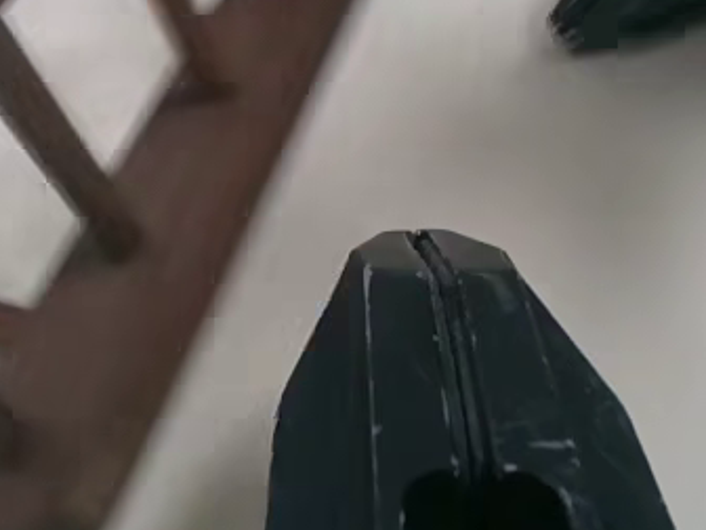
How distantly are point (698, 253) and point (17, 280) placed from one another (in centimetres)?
12.9

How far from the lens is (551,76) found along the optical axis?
0.17 m

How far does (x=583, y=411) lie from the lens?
71 mm

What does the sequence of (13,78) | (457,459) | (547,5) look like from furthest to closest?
(547,5) → (13,78) → (457,459)

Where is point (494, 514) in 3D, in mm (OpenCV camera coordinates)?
(11, 19, 67)

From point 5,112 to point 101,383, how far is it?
0.05 meters

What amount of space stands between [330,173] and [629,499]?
11.3 cm

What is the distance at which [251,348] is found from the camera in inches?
5.94

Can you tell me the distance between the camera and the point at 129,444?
13.8cm

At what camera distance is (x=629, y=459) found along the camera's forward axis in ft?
0.22

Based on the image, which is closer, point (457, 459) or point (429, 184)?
point (457, 459)

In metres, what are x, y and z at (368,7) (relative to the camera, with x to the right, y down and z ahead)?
(0.004, -0.061, 0.191)

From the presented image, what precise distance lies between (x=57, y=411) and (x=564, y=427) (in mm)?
91

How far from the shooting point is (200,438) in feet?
0.47

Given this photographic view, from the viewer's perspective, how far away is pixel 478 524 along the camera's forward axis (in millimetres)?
67

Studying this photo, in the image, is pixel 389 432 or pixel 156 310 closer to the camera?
pixel 389 432

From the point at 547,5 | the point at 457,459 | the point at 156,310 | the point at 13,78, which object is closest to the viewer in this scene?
the point at 457,459

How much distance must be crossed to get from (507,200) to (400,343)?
8.7 cm

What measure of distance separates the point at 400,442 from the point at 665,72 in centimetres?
12.7

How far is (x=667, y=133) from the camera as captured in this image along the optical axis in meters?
0.16

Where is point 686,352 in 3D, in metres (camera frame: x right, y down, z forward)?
(0.054, 0.014, 0.136)

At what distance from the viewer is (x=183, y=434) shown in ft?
0.47
